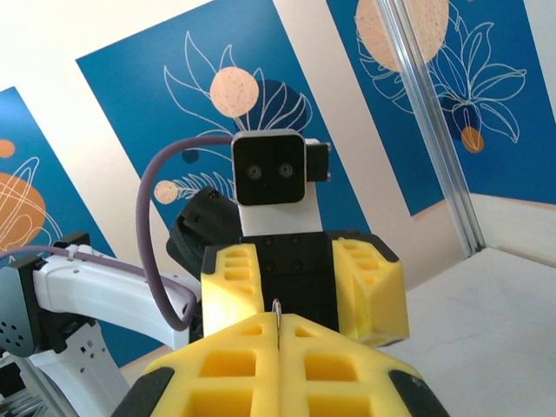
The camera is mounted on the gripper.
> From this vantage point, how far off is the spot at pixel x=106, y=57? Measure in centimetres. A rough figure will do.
67 cm
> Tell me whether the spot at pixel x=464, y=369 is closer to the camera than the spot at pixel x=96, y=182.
yes
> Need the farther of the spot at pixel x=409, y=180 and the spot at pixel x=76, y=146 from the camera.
the spot at pixel x=409, y=180
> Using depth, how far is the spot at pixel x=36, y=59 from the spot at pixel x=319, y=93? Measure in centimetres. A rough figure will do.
56 cm
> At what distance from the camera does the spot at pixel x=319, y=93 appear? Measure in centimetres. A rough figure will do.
75 cm
